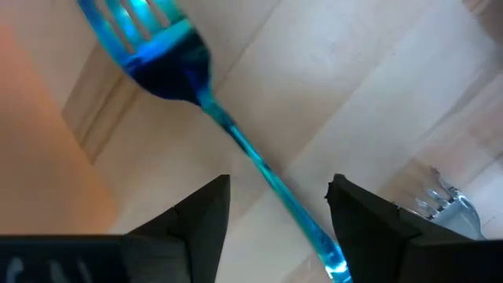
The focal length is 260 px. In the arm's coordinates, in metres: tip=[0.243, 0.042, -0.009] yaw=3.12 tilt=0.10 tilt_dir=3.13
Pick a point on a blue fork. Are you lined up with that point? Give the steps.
Blue fork: at (151, 39)
Spot straight below the gripper: (279, 186)
Error right in the image ≈ -0.044 m
Error up in the image ≈ 0.058 m
Image right, in the arm's axes = (cos(yaw), sin(yaw)) = (cos(3.12), sin(3.12)) = (-1.000, 0.022)
Image up, in the arm's axes = (-sin(yaw), cos(yaw)) = (-0.022, -1.000)
Move = error right × image right + error up × image up = -0.044 × (-1.000, 0.022) + 0.058 × (-0.022, -1.000) = (0.043, -0.059) m
New position = tip + move = (0.243, 0.042) + (0.043, -0.059) = (0.286, -0.017) m
Distance to move = √(0.043² + (-0.059)²) = 0.073 m
Lined up (within 0.02 m)? 0.073 ≥ 0.02, so no
